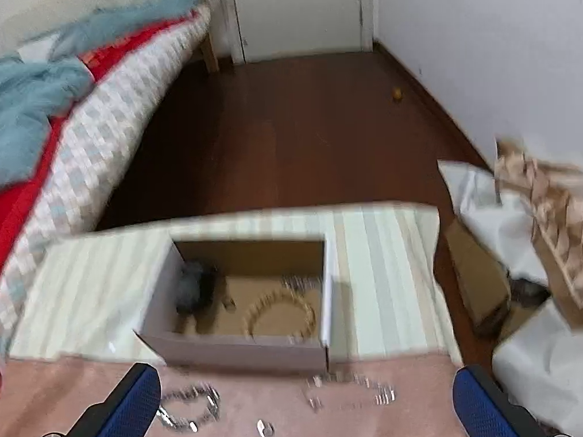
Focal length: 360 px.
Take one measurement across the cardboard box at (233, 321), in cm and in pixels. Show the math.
Real size ≈ 13.4 cm
Edges: (232, 367), (237, 239)
Apparent size = √((237 - 232)² + (367 - 239)²) = 128 px
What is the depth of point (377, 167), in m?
1.234
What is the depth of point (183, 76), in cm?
199.9
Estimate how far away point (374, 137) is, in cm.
136.0
